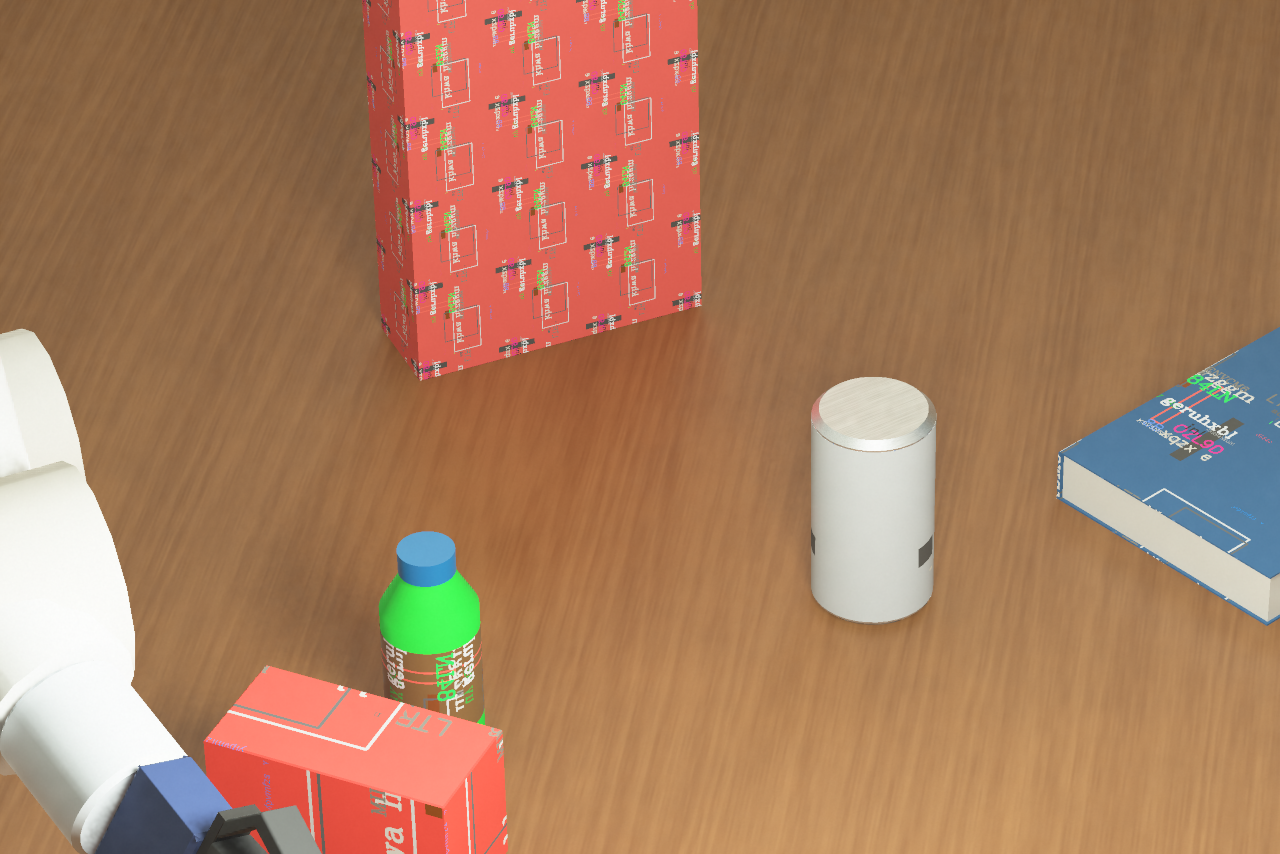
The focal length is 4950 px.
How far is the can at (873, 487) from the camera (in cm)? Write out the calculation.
Physical size ≈ 13.4 cm
Edges: (873, 377), (873, 624)
Size in the image = 624 - 377 = 247 px
Distance = focal length * physical size / size in the image = 4950 * 13.4 / 247 = 268.5 cm
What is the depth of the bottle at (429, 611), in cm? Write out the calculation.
Physical size ≈ 9.5 cm
Edges: (425, 531), (434, 711)
Size in the image = sqrt((434 - 425)^2 + (711 - 531)^2) = 180 px
Distance = focal length * physical size / size in the image = 4950 * 9.5 / 180 = 261.2 cm
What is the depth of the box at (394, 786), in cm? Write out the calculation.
Physical size ≈ 15.6 cm
Edges: (208, 735), (506, 817)
Size in the image = sqrt((506 - 208)^2 + (817 - 735)^2) = 309 px
Distance = focal length * physical size / size in the image = 4950 * 15.6 / 309 = 249.9 cm
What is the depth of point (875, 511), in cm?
260.9
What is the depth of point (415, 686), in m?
2.544
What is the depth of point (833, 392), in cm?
262.3
